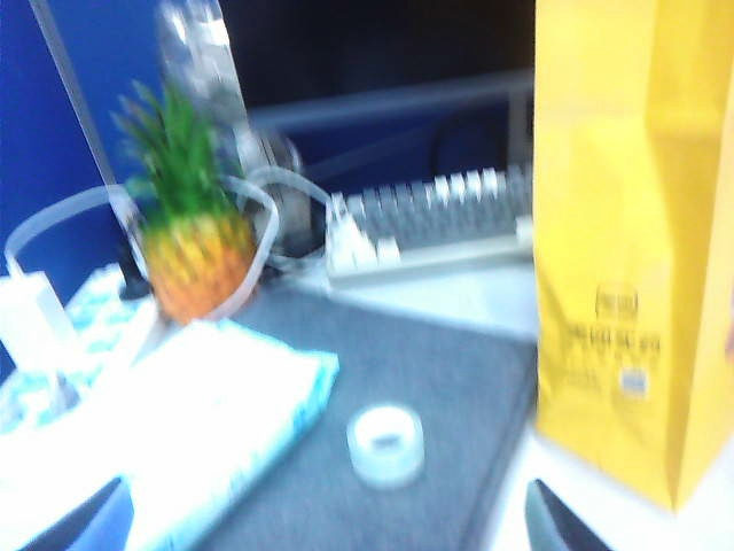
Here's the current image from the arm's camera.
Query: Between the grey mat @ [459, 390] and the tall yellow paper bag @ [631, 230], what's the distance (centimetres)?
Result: 16.7
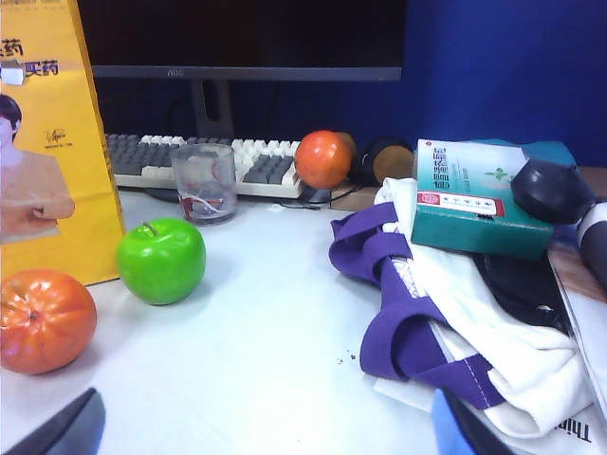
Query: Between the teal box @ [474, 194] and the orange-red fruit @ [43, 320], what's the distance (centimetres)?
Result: 35.1
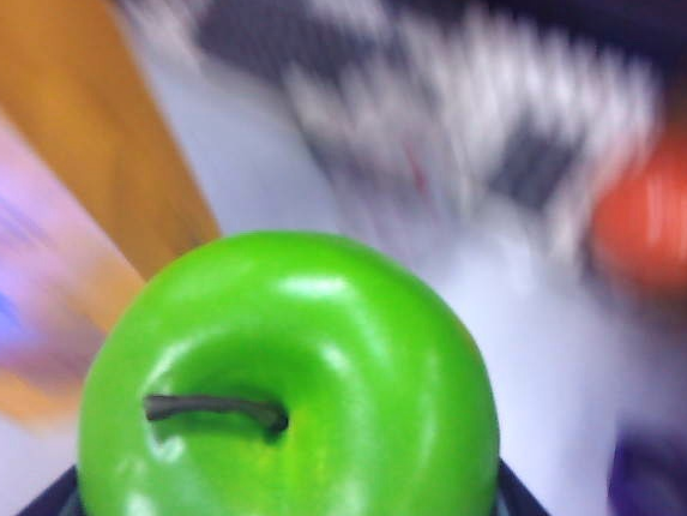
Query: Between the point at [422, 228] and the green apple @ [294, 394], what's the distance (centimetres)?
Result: 32.4
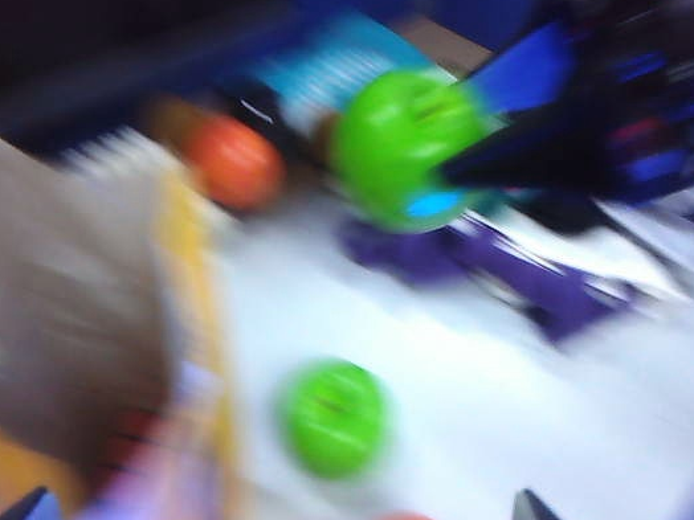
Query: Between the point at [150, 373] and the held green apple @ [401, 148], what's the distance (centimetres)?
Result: 17.5
